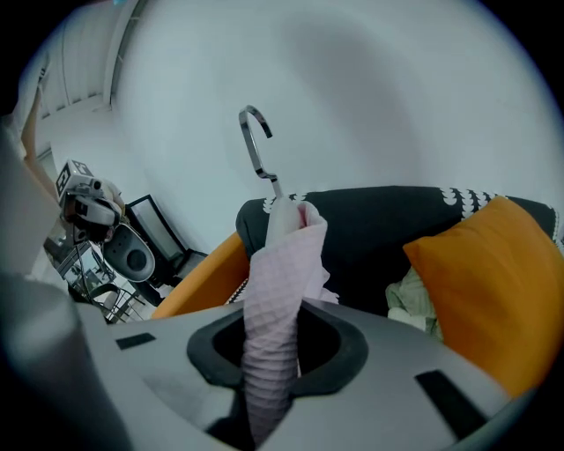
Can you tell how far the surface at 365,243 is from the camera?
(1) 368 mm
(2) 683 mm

(1) 368 mm

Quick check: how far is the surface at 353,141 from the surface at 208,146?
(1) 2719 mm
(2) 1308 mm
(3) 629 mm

(3) 629 mm

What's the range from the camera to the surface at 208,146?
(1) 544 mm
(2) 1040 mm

(1) 544 mm

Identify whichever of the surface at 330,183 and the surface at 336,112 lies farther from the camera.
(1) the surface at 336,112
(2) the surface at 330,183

(2) the surface at 330,183

